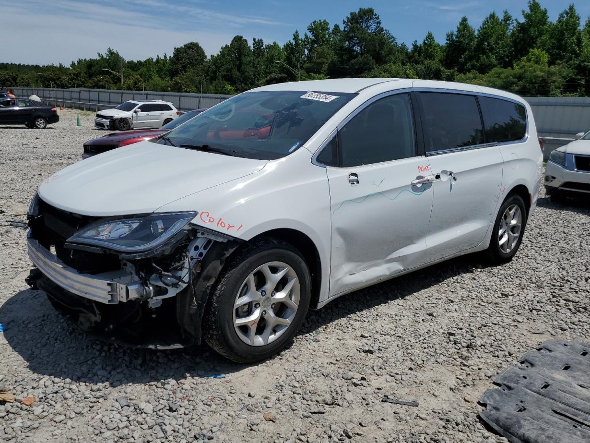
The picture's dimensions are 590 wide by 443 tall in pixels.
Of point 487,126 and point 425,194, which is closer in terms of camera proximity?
point 425,194

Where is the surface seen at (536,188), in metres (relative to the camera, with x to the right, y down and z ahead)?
(2.74, -0.38, 5.97)

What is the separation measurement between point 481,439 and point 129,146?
3.48m

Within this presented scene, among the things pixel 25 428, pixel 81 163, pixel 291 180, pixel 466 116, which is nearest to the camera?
pixel 25 428

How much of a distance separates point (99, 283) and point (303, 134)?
5.71ft

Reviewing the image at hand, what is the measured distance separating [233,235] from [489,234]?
3.25m

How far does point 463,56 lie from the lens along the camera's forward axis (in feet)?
256

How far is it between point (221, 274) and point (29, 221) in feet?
5.17

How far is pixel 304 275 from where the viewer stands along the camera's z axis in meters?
3.54

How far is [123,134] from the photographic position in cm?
1094

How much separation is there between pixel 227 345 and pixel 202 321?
0.23m

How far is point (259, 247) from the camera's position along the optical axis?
326 centimetres

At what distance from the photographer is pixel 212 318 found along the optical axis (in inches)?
124

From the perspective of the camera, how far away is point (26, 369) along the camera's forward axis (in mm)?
3340

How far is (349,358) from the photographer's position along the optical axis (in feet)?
12.1

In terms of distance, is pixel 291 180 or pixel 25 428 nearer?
pixel 25 428

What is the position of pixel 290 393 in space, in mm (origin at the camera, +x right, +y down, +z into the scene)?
(-25, 1059, 3242)

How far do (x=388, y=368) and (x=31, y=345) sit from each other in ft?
8.11

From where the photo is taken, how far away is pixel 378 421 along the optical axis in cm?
301

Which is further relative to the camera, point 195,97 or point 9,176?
point 195,97

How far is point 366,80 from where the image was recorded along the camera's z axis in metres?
4.61

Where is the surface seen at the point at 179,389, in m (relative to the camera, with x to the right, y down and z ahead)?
(-0.70, 1.03, 3.21)

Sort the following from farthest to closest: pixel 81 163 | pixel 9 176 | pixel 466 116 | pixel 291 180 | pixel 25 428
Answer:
pixel 9 176
pixel 466 116
pixel 81 163
pixel 291 180
pixel 25 428
